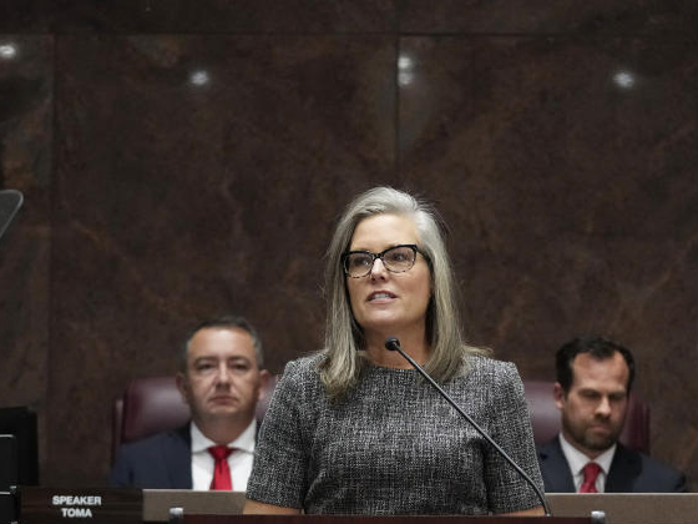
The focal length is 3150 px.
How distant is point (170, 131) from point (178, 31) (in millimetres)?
380

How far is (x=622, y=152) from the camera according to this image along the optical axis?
1160cm

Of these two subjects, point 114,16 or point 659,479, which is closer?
point 659,479

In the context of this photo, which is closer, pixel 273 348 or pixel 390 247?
pixel 390 247

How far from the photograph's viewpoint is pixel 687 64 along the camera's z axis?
1160 centimetres

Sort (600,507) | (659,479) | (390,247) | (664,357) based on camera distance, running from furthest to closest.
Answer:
(664,357) → (659,479) → (600,507) → (390,247)

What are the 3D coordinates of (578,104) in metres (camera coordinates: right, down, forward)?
(0.85, -0.58, 11.64)

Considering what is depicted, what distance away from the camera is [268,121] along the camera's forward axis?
38.3 feet

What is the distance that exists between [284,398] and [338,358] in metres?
0.11

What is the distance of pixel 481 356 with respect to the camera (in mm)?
5533

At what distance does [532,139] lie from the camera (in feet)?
38.2

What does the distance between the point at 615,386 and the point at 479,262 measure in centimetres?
202

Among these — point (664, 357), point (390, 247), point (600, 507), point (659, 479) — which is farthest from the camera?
point (664, 357)

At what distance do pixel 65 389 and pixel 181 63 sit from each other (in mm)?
1280

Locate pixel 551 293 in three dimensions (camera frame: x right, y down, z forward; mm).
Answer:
(744, 117, 11568)

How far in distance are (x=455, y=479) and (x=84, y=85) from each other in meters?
6.70

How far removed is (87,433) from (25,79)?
4.35 feet

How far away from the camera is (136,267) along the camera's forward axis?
38.0 feet

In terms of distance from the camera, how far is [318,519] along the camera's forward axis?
436 centimetres

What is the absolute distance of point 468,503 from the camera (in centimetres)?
515

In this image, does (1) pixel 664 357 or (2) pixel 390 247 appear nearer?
(2) pixel 390 247

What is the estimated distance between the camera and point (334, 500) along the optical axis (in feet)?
16.9

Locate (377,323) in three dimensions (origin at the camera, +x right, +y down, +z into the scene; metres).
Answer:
(0.05, 0.10, 5.27)
